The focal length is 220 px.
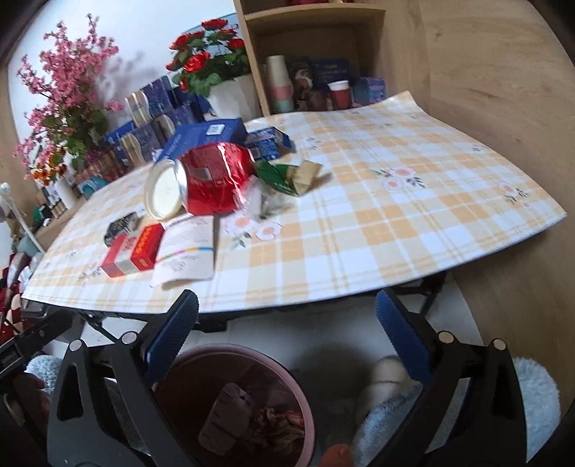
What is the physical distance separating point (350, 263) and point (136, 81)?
1237 mm

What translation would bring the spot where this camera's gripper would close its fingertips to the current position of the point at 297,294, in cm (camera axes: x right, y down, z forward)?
(0.6, 1.1, 3.0)

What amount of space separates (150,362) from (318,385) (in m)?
0.581

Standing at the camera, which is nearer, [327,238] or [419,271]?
[419,271]

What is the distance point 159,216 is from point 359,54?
93.8cm

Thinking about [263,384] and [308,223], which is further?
[263,384]

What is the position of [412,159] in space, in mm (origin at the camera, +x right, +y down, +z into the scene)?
(186, -106, 281)

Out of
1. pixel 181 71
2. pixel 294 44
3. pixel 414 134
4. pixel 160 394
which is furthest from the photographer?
pixel 294 44

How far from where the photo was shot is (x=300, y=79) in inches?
26.50

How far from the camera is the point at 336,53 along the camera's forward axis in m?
0.691

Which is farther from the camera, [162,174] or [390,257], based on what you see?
[162,174]

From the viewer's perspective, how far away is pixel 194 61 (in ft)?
1.375

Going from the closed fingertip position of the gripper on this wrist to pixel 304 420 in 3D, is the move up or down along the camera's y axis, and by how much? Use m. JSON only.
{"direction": "down", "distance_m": 0.190}

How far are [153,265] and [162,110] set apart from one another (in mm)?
815

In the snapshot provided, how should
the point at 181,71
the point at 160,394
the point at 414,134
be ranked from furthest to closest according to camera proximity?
the point at 181,71
the point at 414,134
the point at 160,394

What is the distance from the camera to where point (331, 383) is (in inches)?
18.91

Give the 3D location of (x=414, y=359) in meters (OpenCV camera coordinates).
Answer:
(0.047, 0.048, 0.063)

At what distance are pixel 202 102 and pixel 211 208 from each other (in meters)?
0.774

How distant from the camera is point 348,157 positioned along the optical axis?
0.314 metres

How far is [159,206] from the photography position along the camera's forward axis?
11.59 inches

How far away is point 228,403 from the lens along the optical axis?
1.084ft

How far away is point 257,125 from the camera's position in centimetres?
57.9

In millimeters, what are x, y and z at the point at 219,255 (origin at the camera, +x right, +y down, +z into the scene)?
(-68, 24, 209)

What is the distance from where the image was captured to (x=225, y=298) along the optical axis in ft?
0.553

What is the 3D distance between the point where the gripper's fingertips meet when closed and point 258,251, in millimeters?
80

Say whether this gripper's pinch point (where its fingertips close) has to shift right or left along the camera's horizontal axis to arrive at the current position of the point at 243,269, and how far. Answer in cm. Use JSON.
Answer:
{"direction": "left", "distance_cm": 4.0}

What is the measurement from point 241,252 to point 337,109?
0.613 m
